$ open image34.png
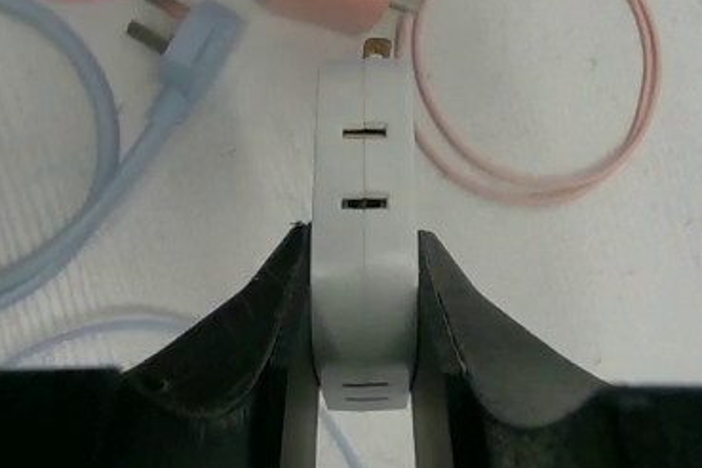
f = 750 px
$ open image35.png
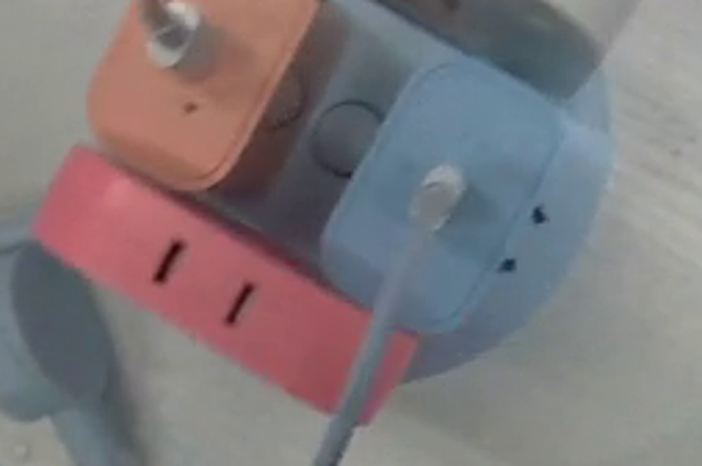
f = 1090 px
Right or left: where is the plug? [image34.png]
Left.
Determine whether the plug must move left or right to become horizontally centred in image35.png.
Right.
